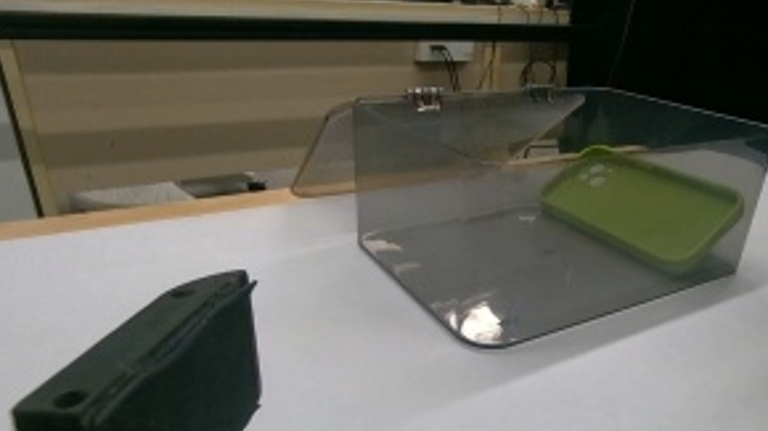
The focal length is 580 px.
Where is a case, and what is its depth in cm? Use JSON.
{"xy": [644, 204], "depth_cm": 30.9}
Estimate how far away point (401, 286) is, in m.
0.351
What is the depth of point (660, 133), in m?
0.429
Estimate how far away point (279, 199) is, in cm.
49.5
